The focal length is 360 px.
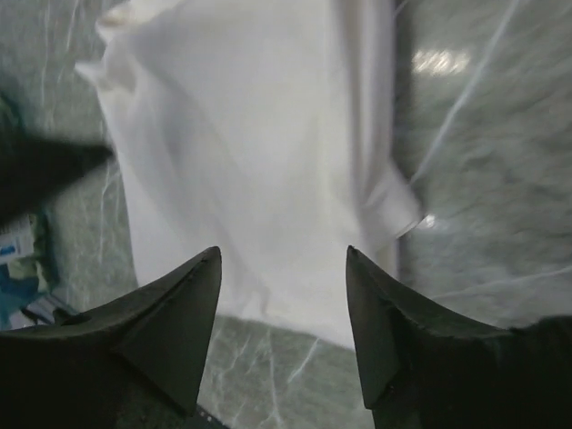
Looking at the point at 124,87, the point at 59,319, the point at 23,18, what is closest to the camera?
the point at 124,87

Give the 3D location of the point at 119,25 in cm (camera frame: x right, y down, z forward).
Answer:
(-13.8, -15.7, 29.6)

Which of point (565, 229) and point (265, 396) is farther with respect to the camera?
point (265, 396)

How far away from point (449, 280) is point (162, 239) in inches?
10.27

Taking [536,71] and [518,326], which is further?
[518,326]

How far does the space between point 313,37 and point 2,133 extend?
177 mm

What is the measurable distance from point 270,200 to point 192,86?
10.6 centimetres

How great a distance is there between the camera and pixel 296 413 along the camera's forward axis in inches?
11.79

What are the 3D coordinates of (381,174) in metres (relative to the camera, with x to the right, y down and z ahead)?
(0.051, -0.022, 0.191)

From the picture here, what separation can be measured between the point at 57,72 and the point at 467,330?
0.469 m

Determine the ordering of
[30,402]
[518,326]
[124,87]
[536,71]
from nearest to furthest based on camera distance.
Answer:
[30,402] < [536,71] < [518,326] < [124,87]

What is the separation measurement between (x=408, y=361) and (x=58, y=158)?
0.218m

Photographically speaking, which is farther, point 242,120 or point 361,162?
point 242,120

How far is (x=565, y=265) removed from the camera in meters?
0.158

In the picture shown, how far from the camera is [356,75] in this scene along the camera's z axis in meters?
0.182

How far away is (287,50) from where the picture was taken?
0.211m

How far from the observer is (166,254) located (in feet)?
1.143

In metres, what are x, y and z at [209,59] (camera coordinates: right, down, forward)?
(-0.054, -0.109, 0.251)

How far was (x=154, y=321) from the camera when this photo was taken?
0.081 m

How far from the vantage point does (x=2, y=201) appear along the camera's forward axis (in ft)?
0.645

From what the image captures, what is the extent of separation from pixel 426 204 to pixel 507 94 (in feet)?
0.209

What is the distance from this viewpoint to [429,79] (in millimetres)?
173

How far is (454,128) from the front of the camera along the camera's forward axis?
0.564 ft
